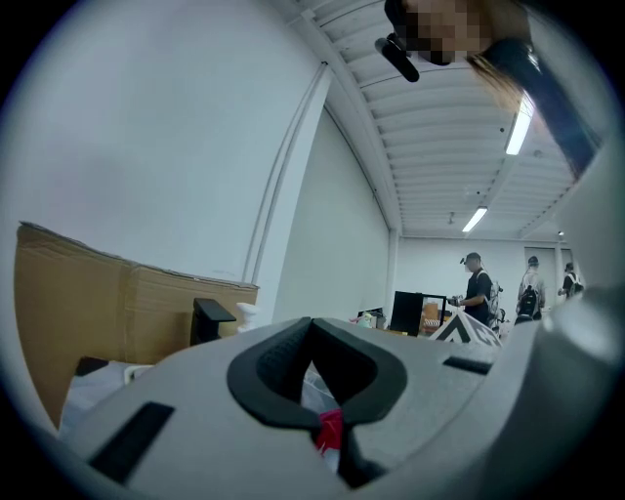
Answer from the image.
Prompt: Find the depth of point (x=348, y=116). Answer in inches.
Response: 47.8

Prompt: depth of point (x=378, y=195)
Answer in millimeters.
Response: 2567

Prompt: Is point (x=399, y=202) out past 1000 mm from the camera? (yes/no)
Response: yes

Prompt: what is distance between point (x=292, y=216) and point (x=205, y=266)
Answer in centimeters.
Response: 33.0

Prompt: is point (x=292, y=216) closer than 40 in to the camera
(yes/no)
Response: yes

